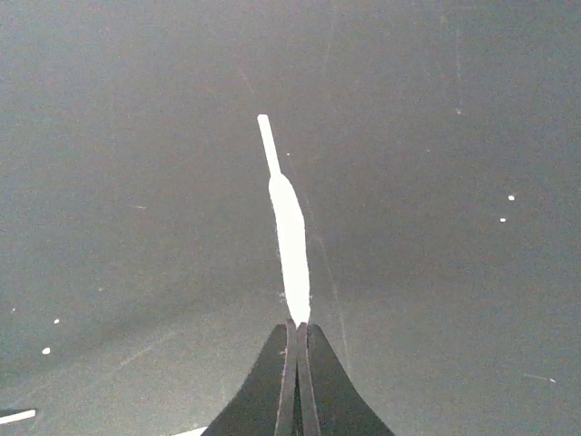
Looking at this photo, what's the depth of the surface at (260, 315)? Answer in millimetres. 200 mm
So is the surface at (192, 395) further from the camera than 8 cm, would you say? yes
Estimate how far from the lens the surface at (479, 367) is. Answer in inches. 7.0 in
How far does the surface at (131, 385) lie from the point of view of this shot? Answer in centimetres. 19.9 cm
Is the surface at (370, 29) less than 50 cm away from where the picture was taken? yes
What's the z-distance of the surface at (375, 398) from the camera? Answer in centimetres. 18.1 cm
